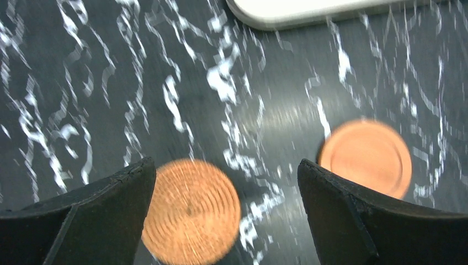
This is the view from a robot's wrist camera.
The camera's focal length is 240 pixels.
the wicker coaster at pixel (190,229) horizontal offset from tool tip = Left 3.4 centimetres.
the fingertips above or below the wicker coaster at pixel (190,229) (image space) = Above.
